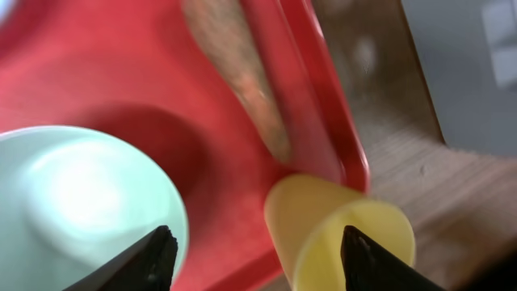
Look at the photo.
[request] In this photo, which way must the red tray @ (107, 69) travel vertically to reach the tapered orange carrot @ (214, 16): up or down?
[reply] up
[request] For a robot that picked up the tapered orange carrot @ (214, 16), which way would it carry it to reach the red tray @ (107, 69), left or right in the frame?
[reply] left
